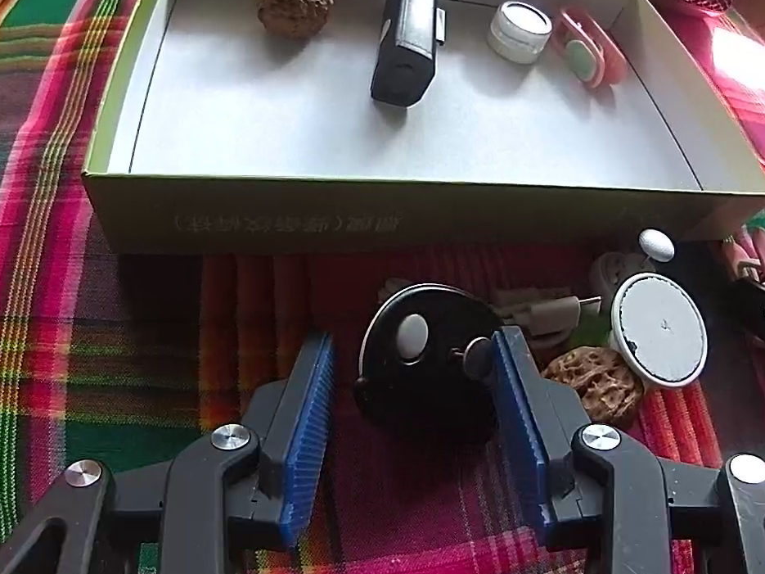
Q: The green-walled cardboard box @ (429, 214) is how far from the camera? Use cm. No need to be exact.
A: about 13 cm
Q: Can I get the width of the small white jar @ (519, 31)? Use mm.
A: about 27 mm
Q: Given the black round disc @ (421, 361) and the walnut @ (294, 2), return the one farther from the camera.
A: the walnut
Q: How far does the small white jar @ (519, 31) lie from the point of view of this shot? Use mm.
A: about 210 mm
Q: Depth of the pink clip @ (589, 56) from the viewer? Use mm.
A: about 219 mm
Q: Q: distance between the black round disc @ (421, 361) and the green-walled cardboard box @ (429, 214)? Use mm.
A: about 39 mm
